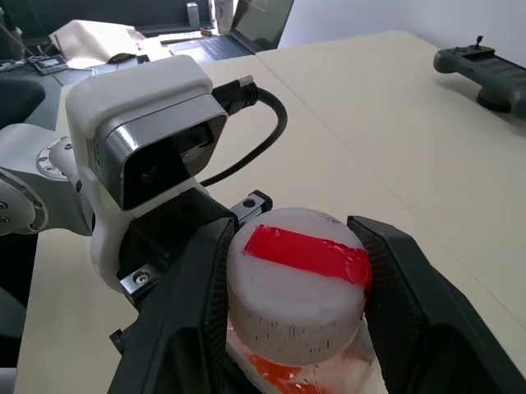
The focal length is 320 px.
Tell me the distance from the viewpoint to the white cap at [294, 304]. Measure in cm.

7.4

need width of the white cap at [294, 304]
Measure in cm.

3.4

